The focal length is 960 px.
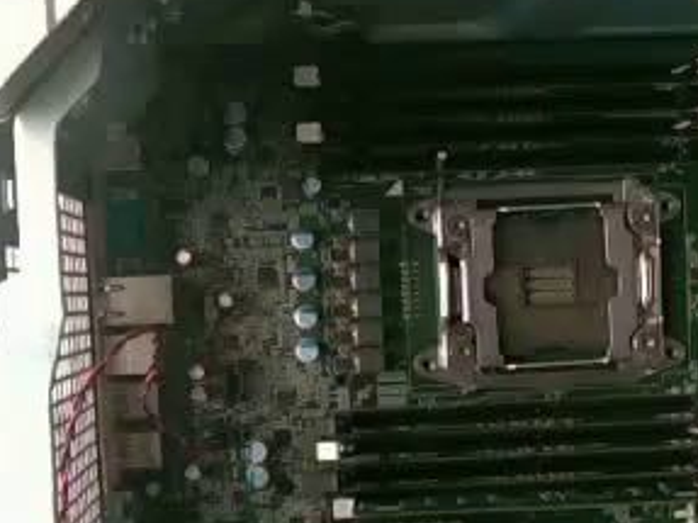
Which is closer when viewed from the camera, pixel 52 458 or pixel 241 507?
pixel 52 458

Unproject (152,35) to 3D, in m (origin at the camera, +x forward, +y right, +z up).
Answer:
(0.286, -0.058, 0.066)

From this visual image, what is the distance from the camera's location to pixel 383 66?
0.356 m

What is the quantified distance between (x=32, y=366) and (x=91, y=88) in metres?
0.066

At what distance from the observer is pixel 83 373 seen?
1.000ft

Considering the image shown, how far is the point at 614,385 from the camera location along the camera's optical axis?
0.359m

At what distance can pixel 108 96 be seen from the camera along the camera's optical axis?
0.265 m

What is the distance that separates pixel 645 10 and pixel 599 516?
0.184 meters

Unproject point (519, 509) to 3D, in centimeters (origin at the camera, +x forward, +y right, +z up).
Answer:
(35.4, 6.4, -9.3)

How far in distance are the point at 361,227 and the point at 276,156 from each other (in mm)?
41

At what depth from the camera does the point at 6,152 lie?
0.222 m

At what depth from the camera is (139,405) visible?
334 mm

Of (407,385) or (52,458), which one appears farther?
(407,385)

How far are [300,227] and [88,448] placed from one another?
11.1cm

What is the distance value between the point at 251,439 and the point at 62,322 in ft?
0.481

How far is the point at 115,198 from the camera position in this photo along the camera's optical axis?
1.134ft

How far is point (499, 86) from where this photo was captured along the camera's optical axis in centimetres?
36.0

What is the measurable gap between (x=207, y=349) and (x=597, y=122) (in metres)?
0.167

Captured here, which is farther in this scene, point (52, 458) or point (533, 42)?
point (533, 42)

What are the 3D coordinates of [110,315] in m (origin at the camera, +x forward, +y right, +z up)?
(0.324, -0.081, -0.018)

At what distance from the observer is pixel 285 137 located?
0.355 meters
